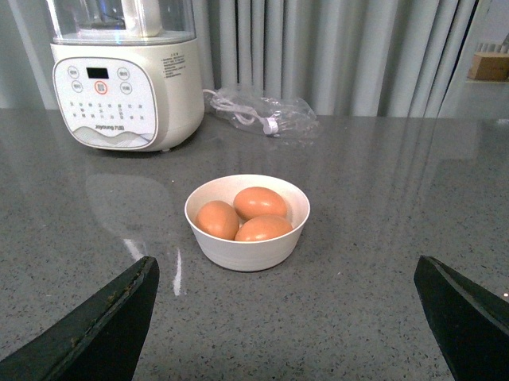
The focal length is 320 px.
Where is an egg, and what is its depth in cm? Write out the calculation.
Position in the image: (267, 226)
Endpoints: (238, 232), (289, 223)
Apparent size = sqrt((289 - 238)^2 + (232 - 223)^2) = 52 px
Physical size ≈ 4.6 cm
Distance = focal length * physical size / apparent size = 320 * 4.6 / 52 = 28.3 cm
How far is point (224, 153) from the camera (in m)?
0.524
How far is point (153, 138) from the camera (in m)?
0.471
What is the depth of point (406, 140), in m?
0.584
